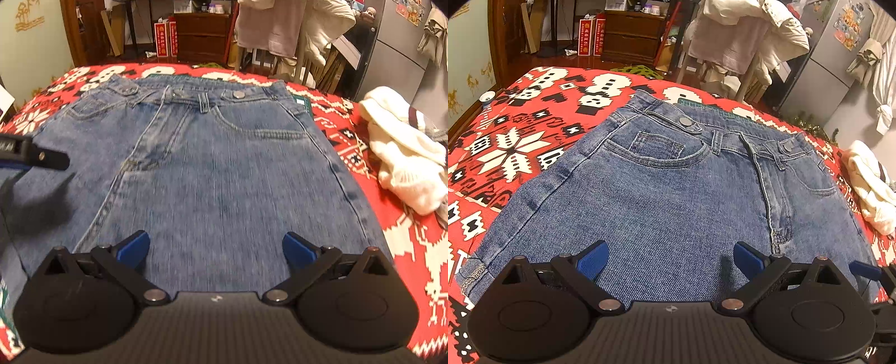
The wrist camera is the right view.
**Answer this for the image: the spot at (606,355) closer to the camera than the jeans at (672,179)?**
yep

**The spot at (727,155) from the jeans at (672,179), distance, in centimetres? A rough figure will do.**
roughly 9 centimetres

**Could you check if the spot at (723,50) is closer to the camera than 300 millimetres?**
nope

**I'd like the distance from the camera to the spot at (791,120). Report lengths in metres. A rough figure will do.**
roughly 1.39 metres

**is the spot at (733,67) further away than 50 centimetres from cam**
yep

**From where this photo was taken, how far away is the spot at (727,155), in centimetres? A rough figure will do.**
roughly 25 centimetres

